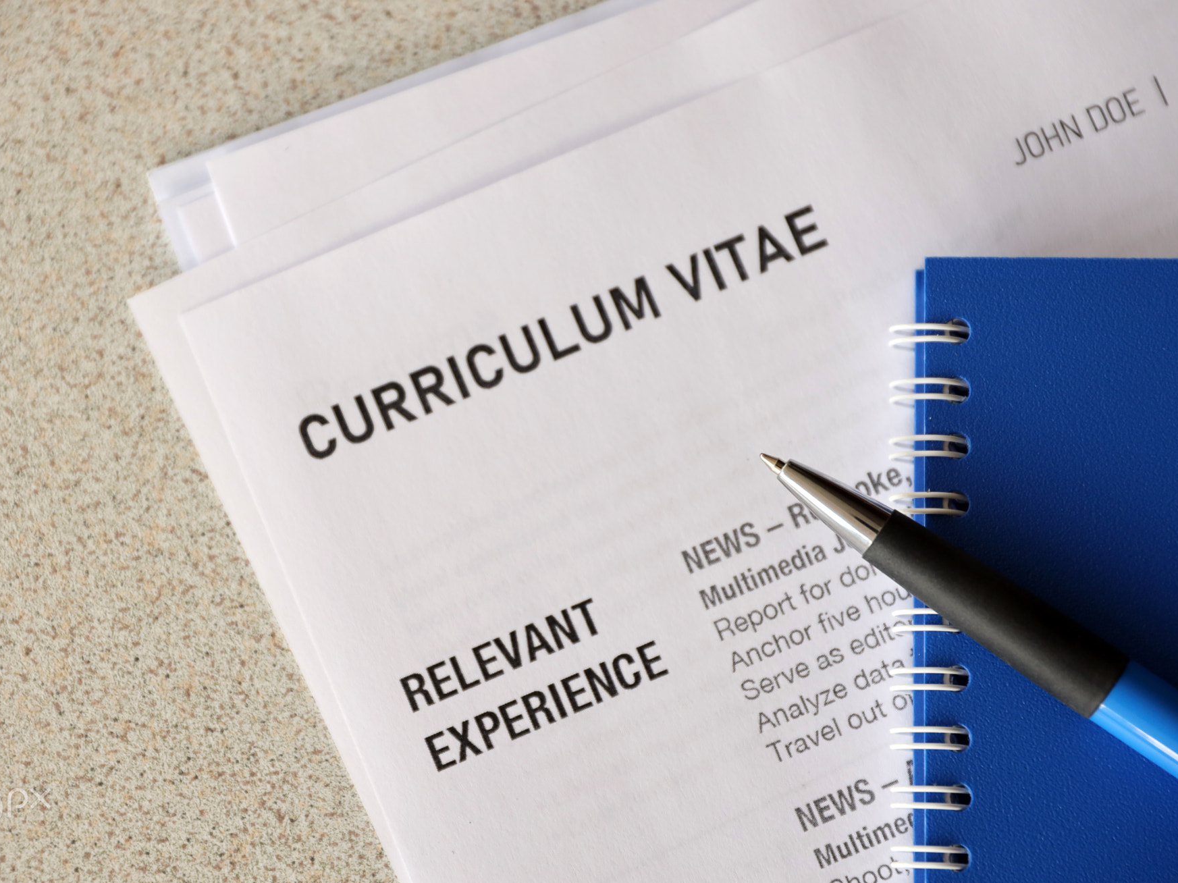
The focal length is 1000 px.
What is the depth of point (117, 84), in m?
0.163
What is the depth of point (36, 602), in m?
0.160
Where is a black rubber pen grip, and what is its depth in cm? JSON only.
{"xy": [999, 615], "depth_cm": 13.6}
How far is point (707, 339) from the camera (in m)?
0.159
